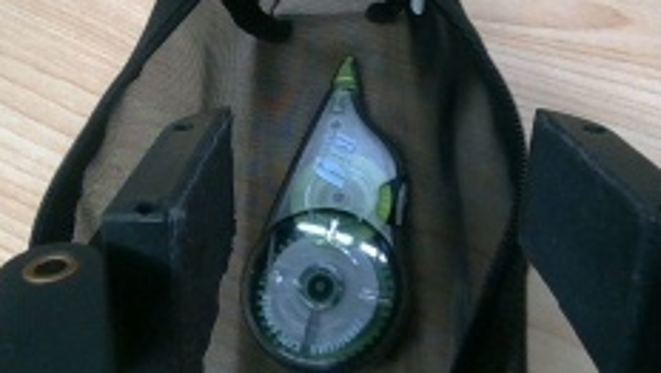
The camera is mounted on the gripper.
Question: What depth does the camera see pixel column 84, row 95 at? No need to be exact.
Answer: 23cm

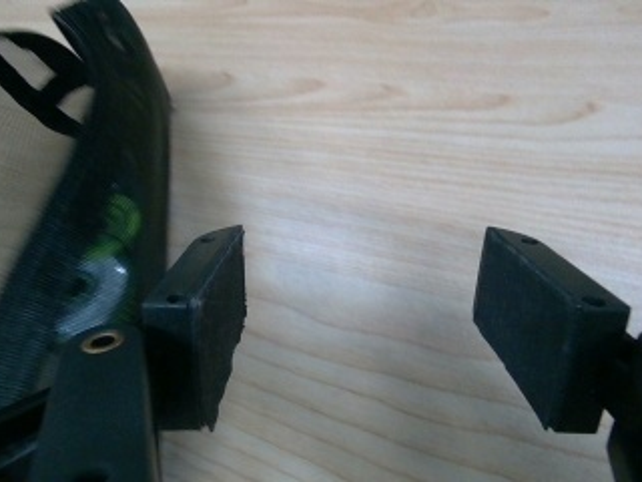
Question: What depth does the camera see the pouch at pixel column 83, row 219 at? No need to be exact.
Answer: 13cm

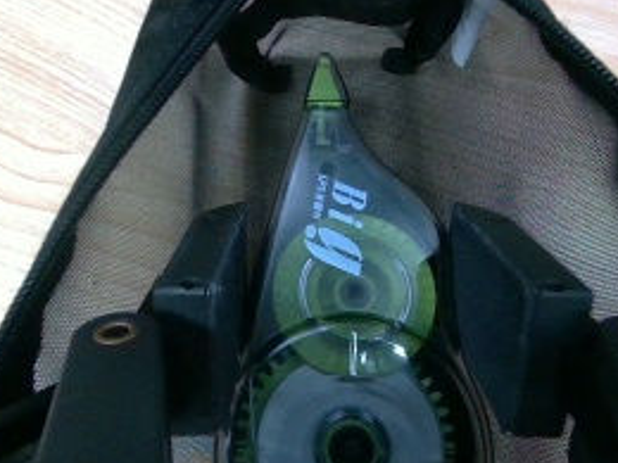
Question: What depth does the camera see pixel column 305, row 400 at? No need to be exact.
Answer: 8cm

